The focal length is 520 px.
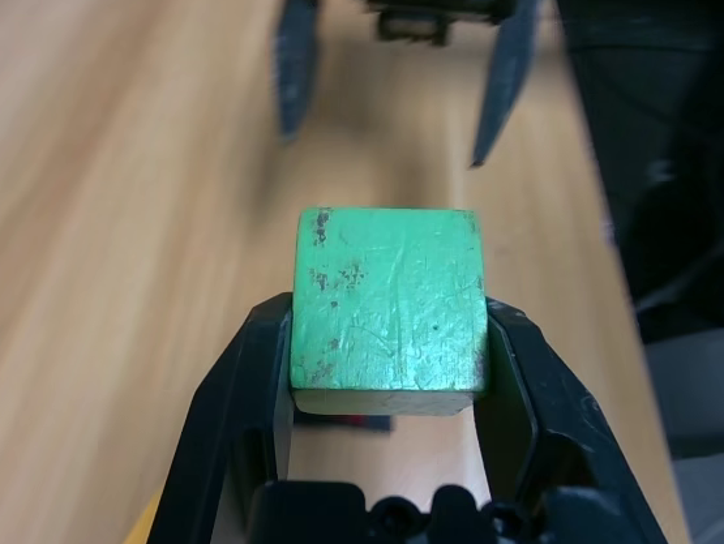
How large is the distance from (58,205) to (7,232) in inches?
1.17

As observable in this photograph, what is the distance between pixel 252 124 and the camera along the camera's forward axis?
335 millimetres

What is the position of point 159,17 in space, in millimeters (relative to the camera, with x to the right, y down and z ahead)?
(-158, -199, 402)

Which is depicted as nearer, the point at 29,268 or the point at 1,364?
the point at 1,364

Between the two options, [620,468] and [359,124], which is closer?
[620,468]

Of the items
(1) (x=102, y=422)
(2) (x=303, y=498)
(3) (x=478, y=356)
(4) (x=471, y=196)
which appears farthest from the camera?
(4) (x=471, y=196)

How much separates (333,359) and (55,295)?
216mm

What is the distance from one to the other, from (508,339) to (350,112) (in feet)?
0.912

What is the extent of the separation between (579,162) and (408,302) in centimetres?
26.8

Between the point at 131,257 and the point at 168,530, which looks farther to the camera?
the point at 131,257

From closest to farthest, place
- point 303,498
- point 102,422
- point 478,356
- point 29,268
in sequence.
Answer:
point 303,498, point 478,356, point 102,422, point 29,268

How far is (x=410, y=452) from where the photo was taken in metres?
0.219

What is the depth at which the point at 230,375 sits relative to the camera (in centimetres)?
8.7

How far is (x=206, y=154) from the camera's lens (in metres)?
0.317

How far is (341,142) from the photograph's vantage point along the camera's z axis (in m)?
0.328

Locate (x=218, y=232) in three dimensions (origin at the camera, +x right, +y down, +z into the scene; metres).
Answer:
(-0.079, -0.021, 0.283)

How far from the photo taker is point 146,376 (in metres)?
0.232

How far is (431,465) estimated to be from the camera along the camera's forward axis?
8.53 inches

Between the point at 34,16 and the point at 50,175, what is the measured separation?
0.604 ft

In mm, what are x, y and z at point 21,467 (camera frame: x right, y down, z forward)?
(-142, 81, 206)

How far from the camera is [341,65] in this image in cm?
37.5

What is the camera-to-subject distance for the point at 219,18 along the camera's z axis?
0.404m

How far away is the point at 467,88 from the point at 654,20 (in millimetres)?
1900
